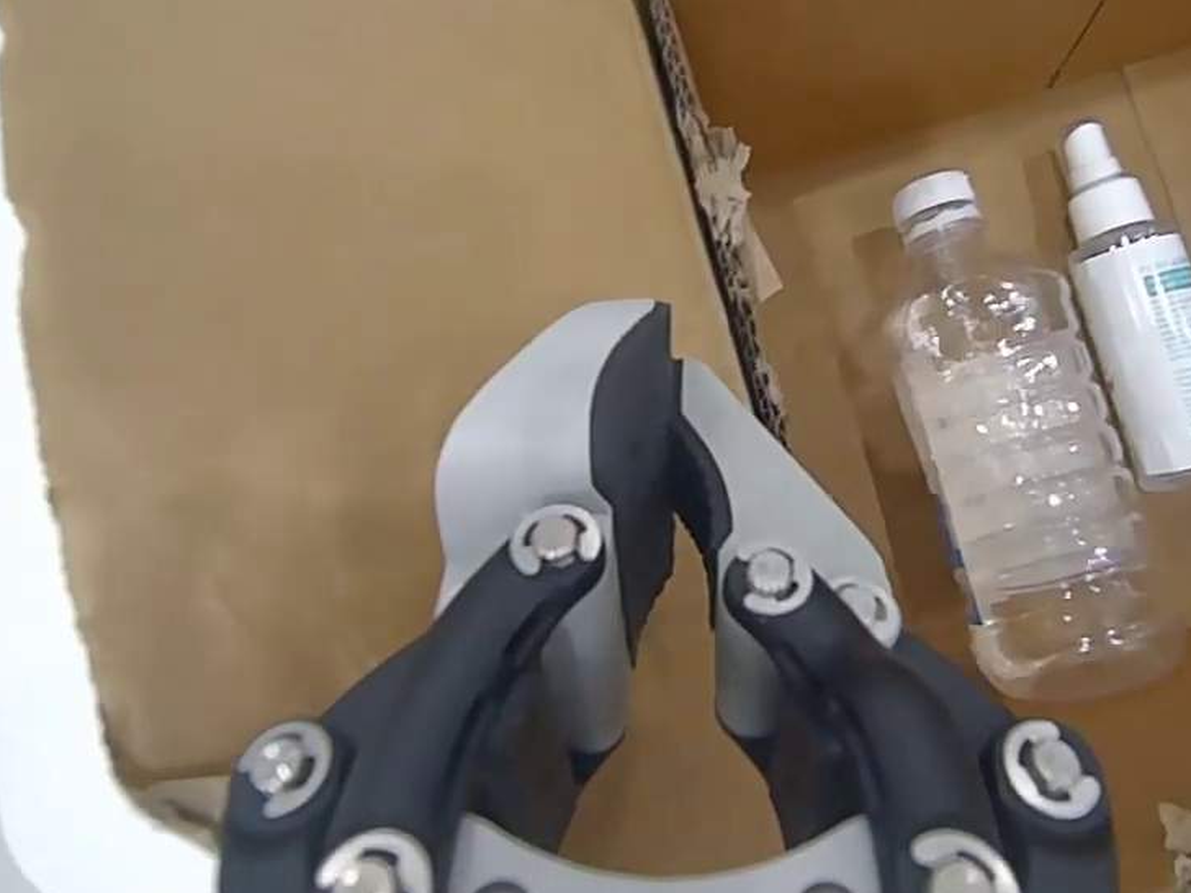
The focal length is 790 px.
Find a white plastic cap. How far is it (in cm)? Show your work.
Position in the image: (931, 192)
Opposite edges: (892, 212), (972, 187)
Span in pixels = sqrt((972 - 892)^2 + (212 - 187)^2) = 84 px
Real span ≈ 3.0 cm
Depth = focal length * real span / span in pixels = 790 * 3.0 / 84 = 28.2 cm
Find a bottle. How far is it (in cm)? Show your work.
Position in the image: (997, 372)
Opposite edges: (932, 176), (1092, 693)
Span in pixels = sqrt((1092 - 932)^2 + (693 - 176)^2) = 541 px
Real span ≈ 18.3 cm
Depth = focal length * real span / span in pixels = 790 * 18.3 / 541 = 26.7 cm
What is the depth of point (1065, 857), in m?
0.07
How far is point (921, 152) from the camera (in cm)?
33.3
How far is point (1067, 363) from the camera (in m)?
0.28
